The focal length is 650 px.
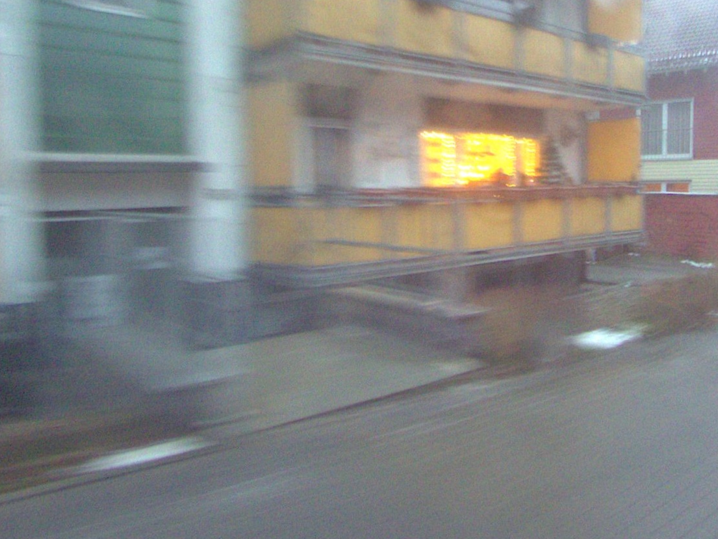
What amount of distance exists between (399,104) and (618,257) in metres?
11.1

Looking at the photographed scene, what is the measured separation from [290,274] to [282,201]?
0.95m

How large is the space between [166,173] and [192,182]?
15.5 inches

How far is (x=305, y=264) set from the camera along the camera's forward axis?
325 inches

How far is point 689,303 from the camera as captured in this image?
8588 mm

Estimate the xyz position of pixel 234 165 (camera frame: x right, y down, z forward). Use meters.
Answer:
(-1.78, -1.44, 9.19)

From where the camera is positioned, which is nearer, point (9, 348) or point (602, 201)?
point (9, 348)

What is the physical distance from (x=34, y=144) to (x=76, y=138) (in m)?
0.49

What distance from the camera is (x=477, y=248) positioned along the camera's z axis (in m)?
10.3

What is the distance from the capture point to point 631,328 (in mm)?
7811

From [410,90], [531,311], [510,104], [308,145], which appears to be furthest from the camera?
[510,104]

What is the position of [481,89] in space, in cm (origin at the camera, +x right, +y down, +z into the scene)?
(219, -307, 1123)

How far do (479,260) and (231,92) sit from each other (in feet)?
15.3

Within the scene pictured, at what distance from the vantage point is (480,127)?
1262 centimetres

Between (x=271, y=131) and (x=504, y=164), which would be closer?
(x=271, y=131)

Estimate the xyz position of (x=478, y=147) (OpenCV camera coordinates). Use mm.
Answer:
(2484, -2426, 13185)

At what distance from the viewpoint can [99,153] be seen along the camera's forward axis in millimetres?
8103

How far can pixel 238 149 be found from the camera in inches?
360

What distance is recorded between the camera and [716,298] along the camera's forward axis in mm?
9607

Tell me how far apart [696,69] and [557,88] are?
12913 millimetres

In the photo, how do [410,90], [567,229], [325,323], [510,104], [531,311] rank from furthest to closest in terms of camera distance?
[510,104], [567,229], [410,90], [325,323], [531,311]

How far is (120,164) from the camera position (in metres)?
7.91

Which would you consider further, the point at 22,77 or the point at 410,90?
the point at 410,90
